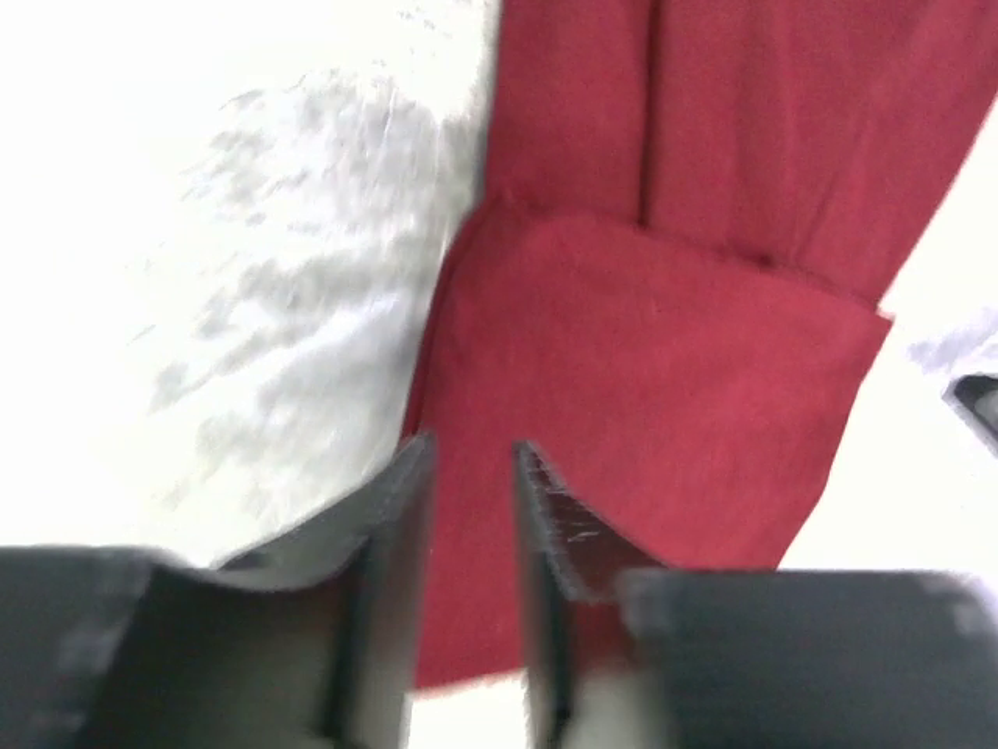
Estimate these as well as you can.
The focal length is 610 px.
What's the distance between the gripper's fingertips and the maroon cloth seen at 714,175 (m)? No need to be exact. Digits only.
0.14
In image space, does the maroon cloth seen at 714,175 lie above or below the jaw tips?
above
